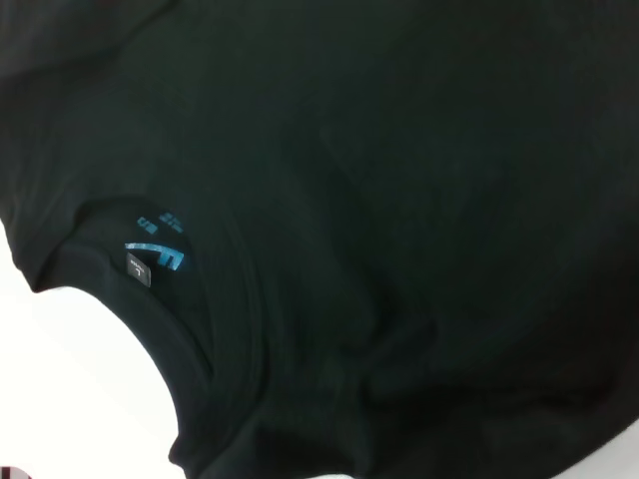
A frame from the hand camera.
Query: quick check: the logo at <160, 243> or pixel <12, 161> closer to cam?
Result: logo at <160, 243>
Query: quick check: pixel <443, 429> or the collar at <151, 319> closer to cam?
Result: pixel <443, 429>
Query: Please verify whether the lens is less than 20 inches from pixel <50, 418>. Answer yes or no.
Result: yes
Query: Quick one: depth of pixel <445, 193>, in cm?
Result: 20.7
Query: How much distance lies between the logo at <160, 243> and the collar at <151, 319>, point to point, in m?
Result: 0.033
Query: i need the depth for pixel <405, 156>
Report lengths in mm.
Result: 215
